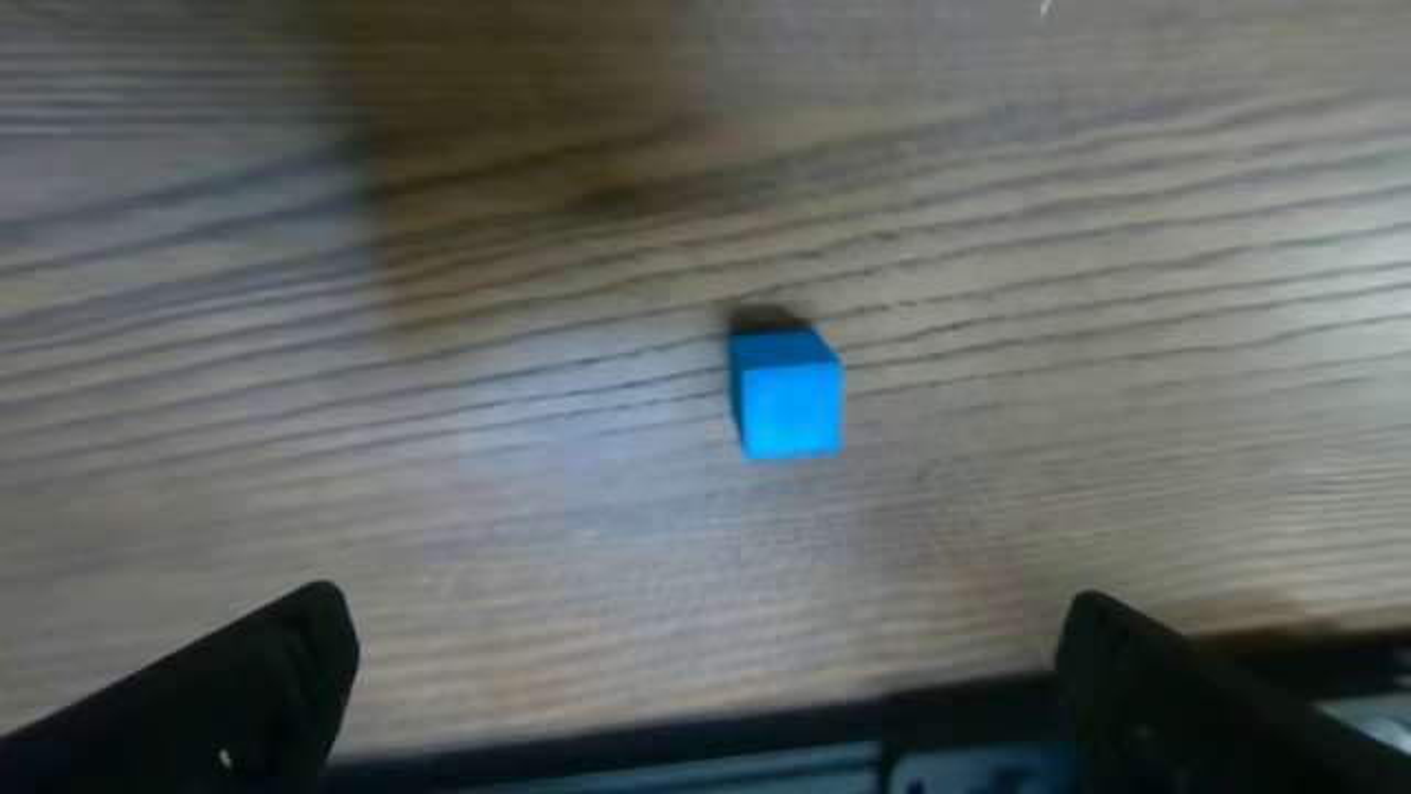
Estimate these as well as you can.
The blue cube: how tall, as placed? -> 2.6 cm
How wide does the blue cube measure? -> 2.9 cm
